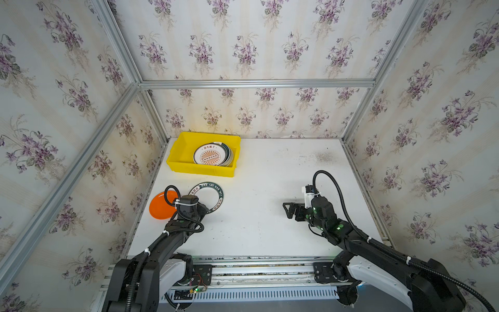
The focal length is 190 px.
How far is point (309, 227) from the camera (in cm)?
75.3
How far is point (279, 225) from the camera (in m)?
0.88
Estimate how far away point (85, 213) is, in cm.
66.3
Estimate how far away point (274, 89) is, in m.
1.06
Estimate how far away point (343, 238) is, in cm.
58.2
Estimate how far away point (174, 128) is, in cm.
121.5
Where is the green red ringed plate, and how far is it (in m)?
(228, 159), 1.067 m
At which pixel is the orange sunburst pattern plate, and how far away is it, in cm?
(211, 154), 108.0 cm
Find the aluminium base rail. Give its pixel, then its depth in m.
(227, 273), 0.755 m
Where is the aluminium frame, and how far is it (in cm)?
(58, 197), 53.1 cm
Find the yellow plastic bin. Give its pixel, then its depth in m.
(183, 150), 1.167 m
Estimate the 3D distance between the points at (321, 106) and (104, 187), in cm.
115.9
